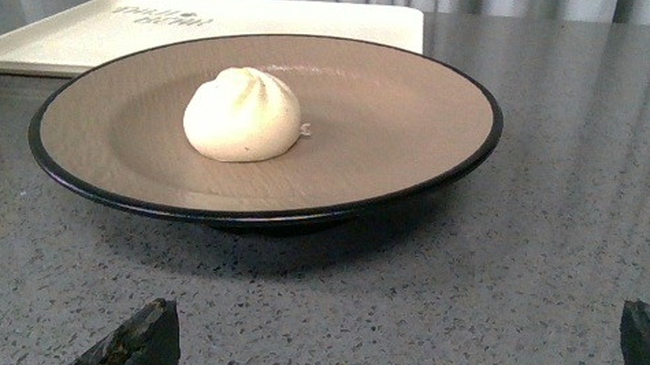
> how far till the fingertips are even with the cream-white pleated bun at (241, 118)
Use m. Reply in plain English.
The forward offset of the cream-white pleated bun at (241, 118) from the gripper's fingertips along the gripper's pointing direction is 0.159 m.
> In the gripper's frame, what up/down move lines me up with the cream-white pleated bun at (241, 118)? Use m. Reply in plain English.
For the arm to point straight at the cream-white pleated bun at (241, 118), its up/down shift in the gripper frame is 0.026 m down.
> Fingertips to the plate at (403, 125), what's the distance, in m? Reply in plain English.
The plate at (403, 125) lies roughly 0.205 m from the fingertips.
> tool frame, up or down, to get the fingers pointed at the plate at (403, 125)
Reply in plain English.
For pointing at the plate at (403, 125), the required vertical shift in the end effector's frame is down.
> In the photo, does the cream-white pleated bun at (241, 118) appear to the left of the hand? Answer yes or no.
Yes.
